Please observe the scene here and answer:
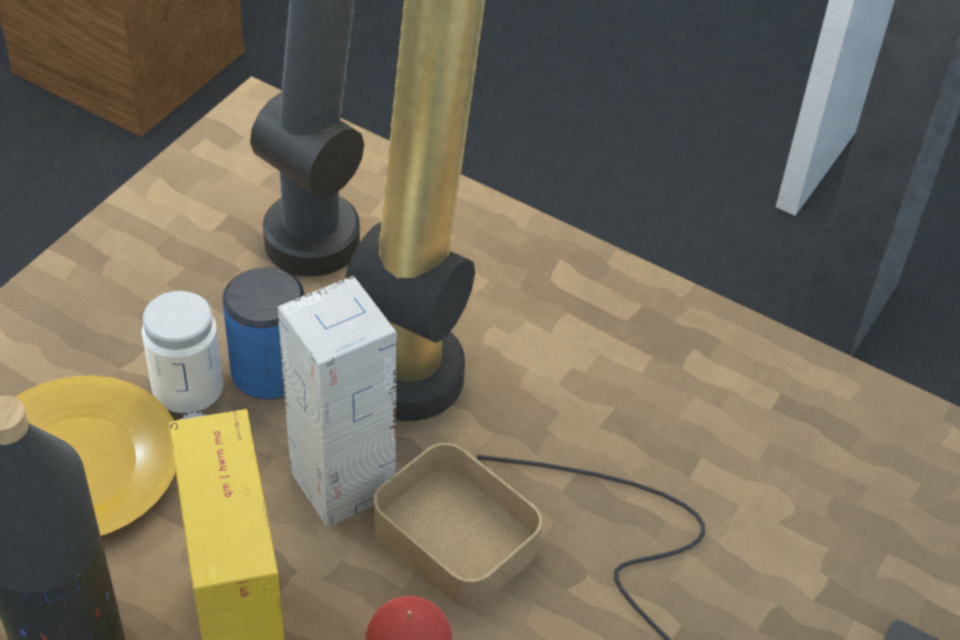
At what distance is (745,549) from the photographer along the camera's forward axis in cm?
137.7

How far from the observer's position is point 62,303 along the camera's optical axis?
1.53 m

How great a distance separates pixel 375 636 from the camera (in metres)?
1.24

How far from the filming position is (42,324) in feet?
4.97

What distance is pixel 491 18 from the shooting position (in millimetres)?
3021

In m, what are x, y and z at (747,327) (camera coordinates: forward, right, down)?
(1.554, 0.267, 0.007)

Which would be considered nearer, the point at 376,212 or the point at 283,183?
the point at 283,183

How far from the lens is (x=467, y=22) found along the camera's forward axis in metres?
1.19

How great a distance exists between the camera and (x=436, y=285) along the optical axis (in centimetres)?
133.8

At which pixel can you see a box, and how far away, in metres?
[339, 397], 1.250 metres

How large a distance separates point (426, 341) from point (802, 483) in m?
0.37

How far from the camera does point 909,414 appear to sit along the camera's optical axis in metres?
1.49

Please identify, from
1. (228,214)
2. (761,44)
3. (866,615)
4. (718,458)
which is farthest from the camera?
(761,44)

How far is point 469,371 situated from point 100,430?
349mm

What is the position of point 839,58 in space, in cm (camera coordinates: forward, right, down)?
(243.7, 56.3, -40.9)

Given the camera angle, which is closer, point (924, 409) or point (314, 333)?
point (314, 333)

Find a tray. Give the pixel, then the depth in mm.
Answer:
[457, 524], 1377 mm

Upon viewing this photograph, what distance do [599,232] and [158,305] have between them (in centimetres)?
134.4

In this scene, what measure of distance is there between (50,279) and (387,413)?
0.45 metres
